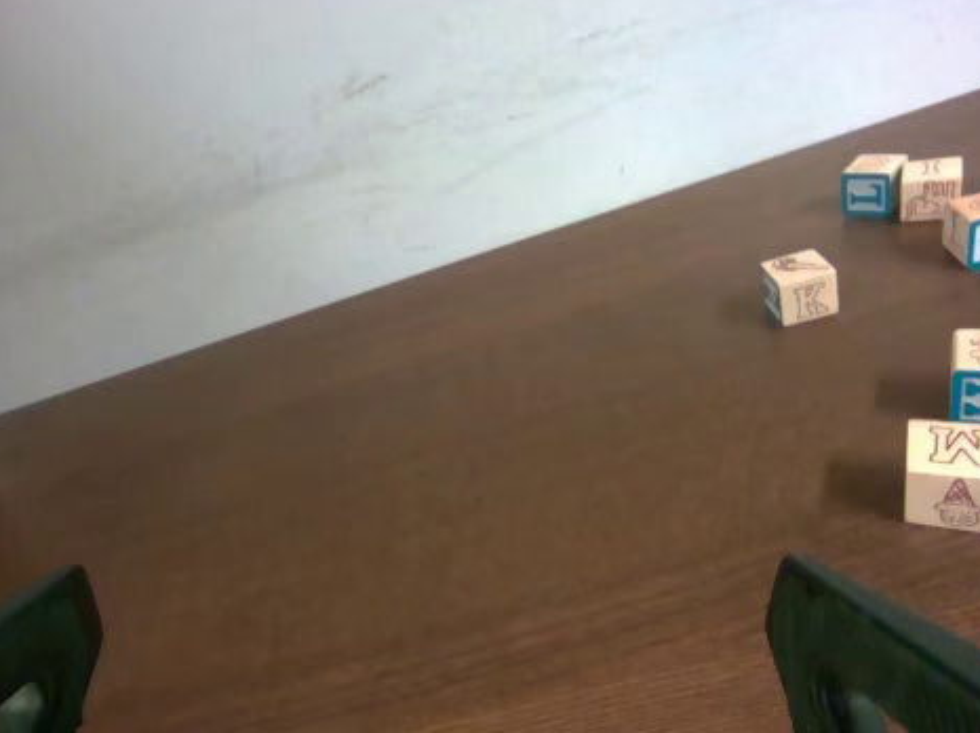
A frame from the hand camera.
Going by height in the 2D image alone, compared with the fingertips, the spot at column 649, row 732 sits lower.
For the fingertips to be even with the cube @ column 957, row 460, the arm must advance 14 centimeters.
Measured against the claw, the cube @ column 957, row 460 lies right.
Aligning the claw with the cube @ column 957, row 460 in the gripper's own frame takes 19 centimeters right and 7 centimeters down.
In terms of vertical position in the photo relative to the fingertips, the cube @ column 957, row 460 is further up.
